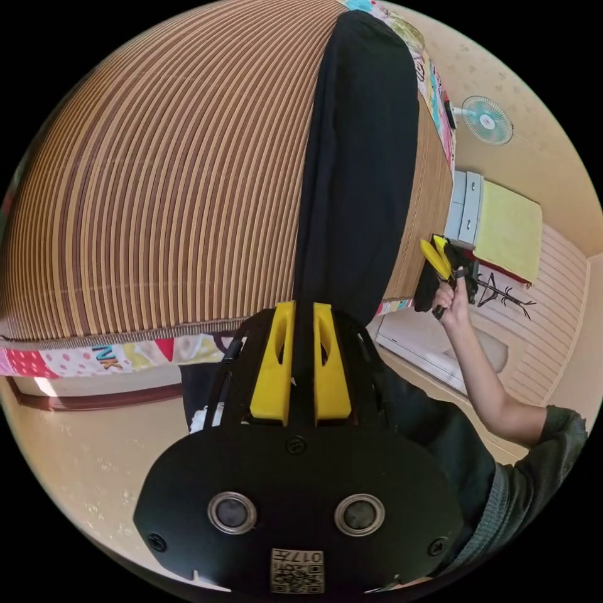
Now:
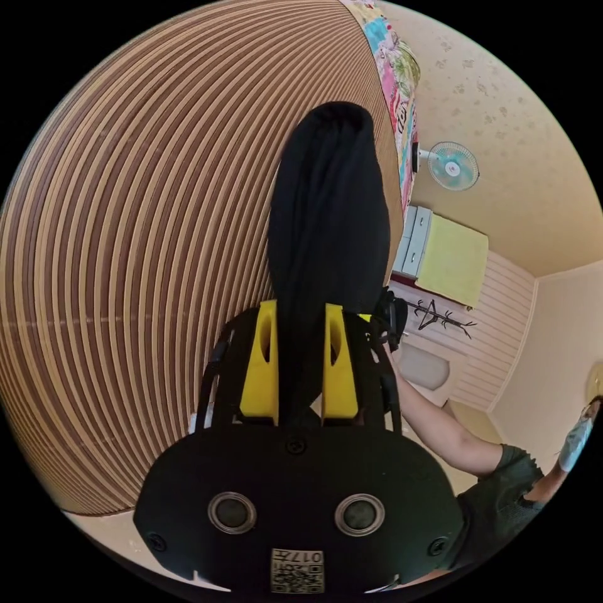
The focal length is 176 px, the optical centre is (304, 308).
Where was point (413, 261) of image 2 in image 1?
[469, 229]
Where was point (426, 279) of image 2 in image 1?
[484, 250]
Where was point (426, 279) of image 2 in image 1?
[483, 249]
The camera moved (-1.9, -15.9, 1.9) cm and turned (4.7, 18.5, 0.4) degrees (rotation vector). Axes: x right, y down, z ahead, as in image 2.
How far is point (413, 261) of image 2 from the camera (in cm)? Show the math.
Same point in image 1: (469, 229)
Lens distortion: too large to triangulate
Estimated depth ≈ 165.9 cm
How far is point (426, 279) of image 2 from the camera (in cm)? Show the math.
Same point in image 1: (483, 249)
Lens distortion: too large to triangulate
Estimated depth ≈ 167.5 cm
